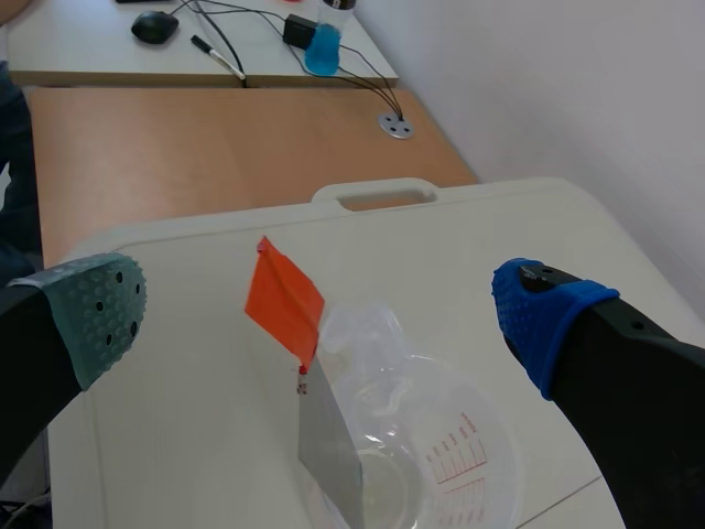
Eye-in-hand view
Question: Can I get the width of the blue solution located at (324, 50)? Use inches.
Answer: 2.4 in

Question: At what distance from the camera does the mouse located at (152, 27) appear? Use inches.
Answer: 29.3 in

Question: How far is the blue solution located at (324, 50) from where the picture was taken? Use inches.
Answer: 32.9 in

